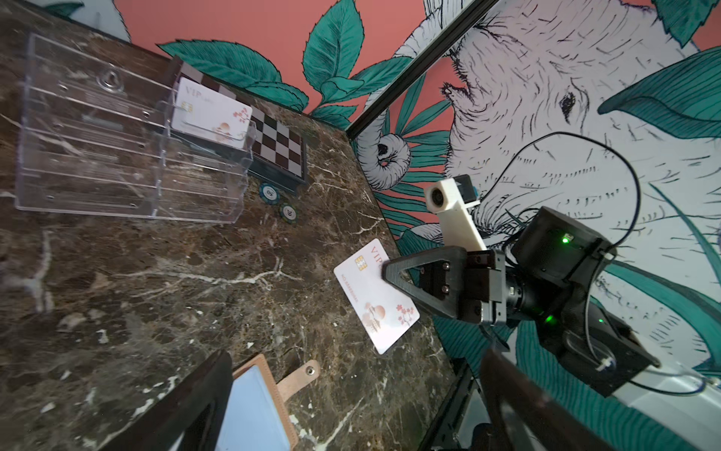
the white credit card at column 386, row 311 approach-axis distance ahead of gripper:
115 millimeters.
left or right from the fingertips to the white credit card at column 386, row 311:
Right.
